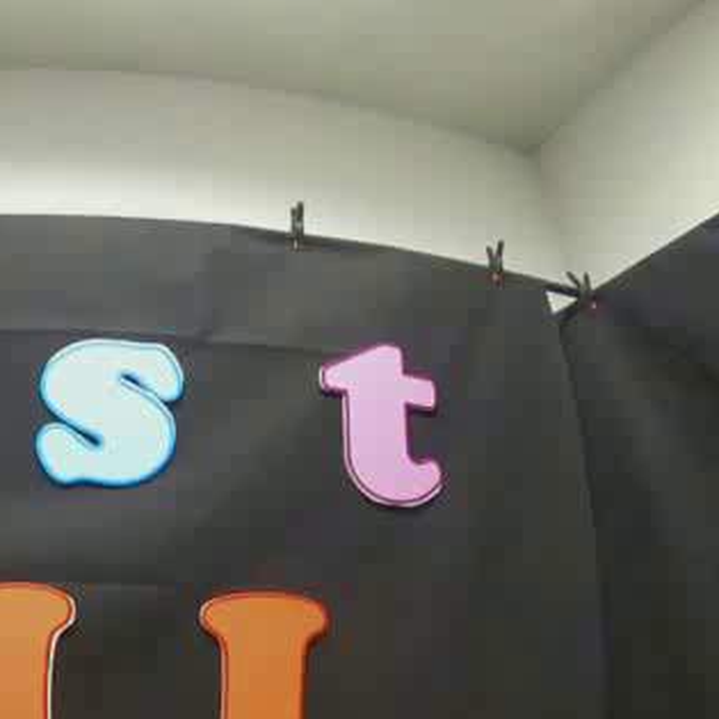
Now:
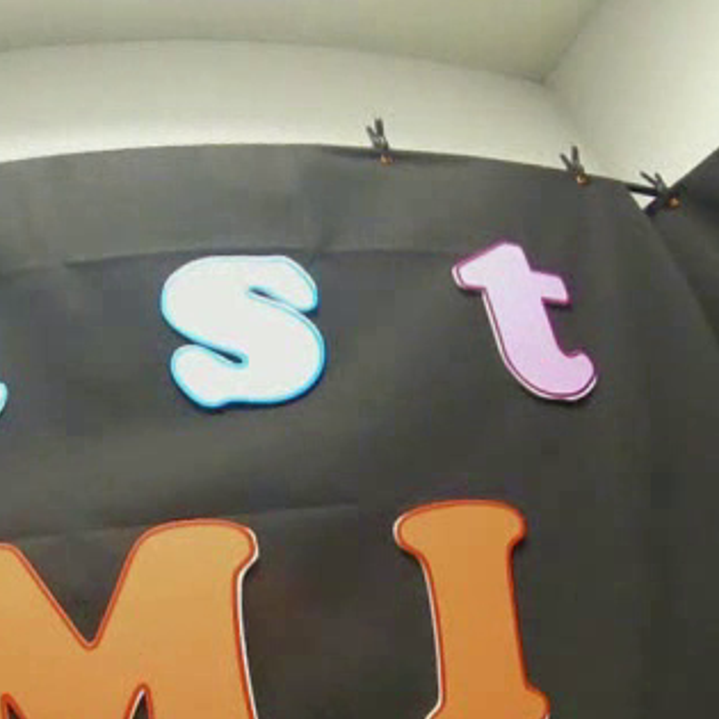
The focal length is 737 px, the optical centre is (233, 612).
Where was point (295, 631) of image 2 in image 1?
[97, 688]
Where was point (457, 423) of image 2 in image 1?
[285, 520]
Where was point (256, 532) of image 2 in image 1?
[76, 601]
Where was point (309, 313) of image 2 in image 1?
[169, 403]
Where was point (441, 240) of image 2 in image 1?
[320, 338]
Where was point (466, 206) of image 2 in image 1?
[359, 302]
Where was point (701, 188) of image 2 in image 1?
[623, 294]
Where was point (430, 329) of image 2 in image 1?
[281, 428]
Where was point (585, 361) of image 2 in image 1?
[433, 469]
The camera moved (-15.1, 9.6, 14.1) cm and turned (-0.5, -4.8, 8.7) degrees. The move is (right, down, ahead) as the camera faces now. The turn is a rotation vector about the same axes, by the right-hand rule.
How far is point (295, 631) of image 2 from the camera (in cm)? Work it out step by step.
Same point in image 1: (97, 688)
Lens distortion: too large to triangulate
Depth by eye ≈ 78.6 cm
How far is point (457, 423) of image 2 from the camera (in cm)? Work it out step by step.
Same point in image 1: (285, 520)
Lens distortion: too large to triangulate
Depth by eye ≈ 85.7 cm
